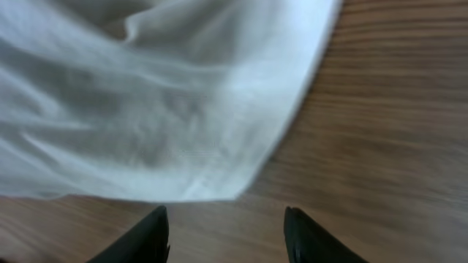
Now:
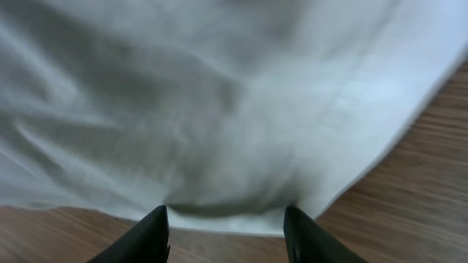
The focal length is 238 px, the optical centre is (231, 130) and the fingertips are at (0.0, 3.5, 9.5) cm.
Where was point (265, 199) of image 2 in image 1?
[207, 173]
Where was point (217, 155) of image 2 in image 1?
[167, 142]
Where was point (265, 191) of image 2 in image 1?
[205, 167]
